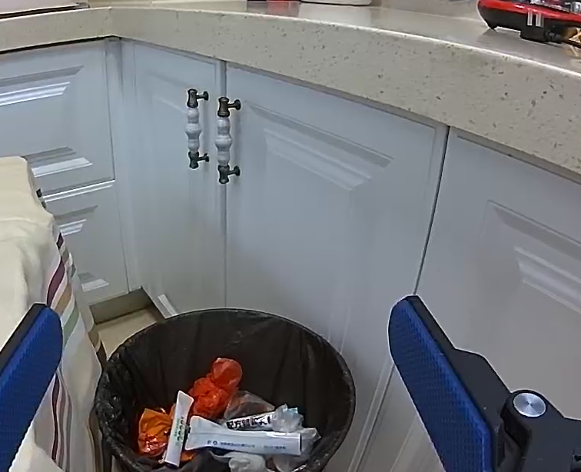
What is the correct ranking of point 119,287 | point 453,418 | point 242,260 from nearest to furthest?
1. point 453,418
2. point 242,260
3. point 119,287

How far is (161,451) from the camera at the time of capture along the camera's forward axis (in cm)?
47.8

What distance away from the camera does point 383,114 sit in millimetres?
410

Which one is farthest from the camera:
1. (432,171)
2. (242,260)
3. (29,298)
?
(242,260)

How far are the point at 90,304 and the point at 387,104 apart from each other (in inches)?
36.82

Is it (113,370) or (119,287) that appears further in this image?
(119,287)

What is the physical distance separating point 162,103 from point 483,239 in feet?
1.94

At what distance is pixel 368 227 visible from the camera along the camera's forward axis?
469mm

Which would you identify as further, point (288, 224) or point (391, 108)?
point (288, 224)

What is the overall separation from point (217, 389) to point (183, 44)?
45.4 centimetres

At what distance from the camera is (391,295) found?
1.538 feet

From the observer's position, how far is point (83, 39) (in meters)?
0.78

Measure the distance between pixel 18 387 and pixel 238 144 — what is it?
1.796ft

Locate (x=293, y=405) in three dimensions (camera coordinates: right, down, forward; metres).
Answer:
(0.009, 0.209, 0.559)

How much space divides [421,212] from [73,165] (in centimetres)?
75.9

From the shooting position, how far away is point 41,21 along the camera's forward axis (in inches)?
27.83

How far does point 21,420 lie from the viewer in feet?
0.27

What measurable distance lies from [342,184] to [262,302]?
26.4cm

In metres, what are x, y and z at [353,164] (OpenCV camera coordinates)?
(0.063, -0.069, 0.458)

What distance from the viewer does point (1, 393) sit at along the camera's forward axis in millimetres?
77

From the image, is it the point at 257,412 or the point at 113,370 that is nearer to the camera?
the point at 113,370

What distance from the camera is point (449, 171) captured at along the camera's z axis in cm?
37.2

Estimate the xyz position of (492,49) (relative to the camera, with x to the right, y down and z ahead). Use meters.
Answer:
(0.141, -0.121, 0.282)
